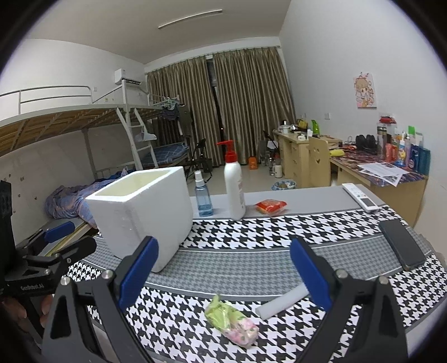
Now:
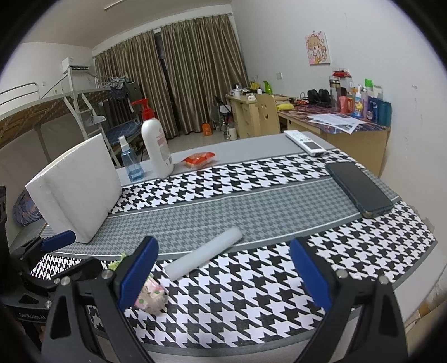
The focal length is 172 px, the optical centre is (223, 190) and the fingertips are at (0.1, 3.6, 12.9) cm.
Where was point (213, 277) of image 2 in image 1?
[297, 316]
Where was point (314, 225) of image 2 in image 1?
[370, 276]
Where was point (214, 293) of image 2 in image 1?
[298, 329]
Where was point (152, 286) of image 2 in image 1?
[248, 325]
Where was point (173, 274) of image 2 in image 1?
[264, 315]
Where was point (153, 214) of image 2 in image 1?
[233, 256]
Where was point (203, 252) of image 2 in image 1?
[290, 297]
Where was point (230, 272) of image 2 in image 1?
[310, 312]
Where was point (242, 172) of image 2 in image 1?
[312, 225]
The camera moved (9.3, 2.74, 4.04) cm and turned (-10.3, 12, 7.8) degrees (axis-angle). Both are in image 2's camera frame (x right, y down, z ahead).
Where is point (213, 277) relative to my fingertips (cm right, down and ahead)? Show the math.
Same point in image 1: (297, 316)
Lens distortion: too large to triangulate
Depth ≈ 17.7 cm
Right of the camera ≈ -1.2 cm
Down from the camera ≈ 9.9 cm
Offset = (right, down, depth) − fingertips = (-1.2, 9.9, 17.7) − (0.1, 3.6, 12.9) = (-1.3, 6.3, 4.8) cm
Would closing now pinch that exact spot? no
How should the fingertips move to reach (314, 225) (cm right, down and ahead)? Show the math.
Same point in image 1: (370, 276)
Lens distortion: too large to triangulate
Depth ≈ 21.0 cm
Right of the camera ≈ 12.5 cm
Down from the camera ≈ 4.8 cm
Offset = (right, down, depth) − fingertips = (12.5, 4.8, 21.0) − (0.1, 3.6, 12.9) = (12.4, 1.2, 8.1) cm
Would closing now pinch that exact spot? no
